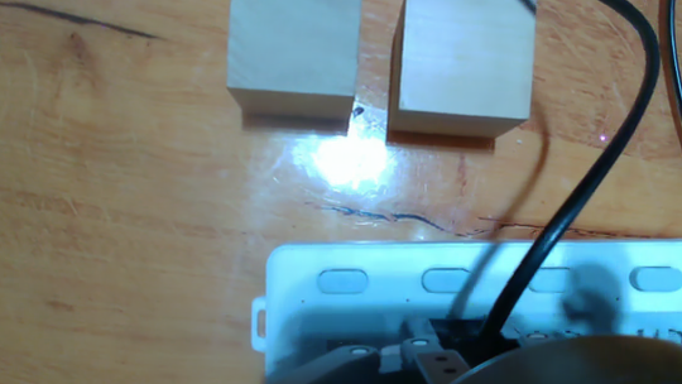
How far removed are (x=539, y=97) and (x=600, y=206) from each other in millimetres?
58

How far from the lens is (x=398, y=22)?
24.6 cm

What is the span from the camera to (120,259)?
25.9 cm

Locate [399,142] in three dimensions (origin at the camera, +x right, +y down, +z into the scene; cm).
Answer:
(2.7, -2.3, 26.3)

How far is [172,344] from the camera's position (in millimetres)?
256

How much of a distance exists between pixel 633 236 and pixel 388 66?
13.9cm

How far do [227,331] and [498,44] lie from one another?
0.546 feet

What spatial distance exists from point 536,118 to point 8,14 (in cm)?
24.6

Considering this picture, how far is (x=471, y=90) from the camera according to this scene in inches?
8.49

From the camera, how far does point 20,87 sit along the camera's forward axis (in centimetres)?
26.4

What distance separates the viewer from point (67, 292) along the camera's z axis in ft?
0.844

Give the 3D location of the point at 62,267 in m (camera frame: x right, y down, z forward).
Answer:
(-0.123, 0.033, 0.258)

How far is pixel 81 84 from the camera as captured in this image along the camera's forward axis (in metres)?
0.264

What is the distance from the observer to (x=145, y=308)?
257 mm

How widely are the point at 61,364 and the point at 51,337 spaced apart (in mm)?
12

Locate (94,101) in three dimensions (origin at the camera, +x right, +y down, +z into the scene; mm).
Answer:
(-111, -41, 264)

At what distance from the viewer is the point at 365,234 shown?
0.855 ft
